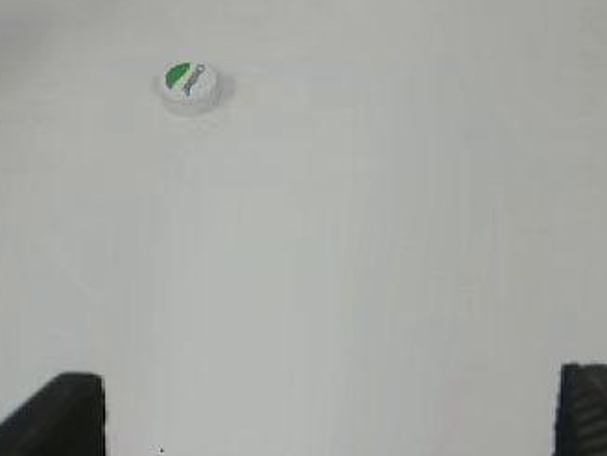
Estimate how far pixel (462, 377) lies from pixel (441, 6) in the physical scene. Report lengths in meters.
Roughly 0.248 meters in a straight line.
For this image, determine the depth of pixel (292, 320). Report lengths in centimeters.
Around 39.7 centimeters.
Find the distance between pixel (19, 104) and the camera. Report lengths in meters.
Around 0.483 meters.
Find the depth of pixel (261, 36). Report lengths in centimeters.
Estimated at 51.6 centimeters.
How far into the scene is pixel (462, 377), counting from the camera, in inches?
The camera is 14.9 inches from pixel (462, 377).
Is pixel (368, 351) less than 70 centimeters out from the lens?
yes
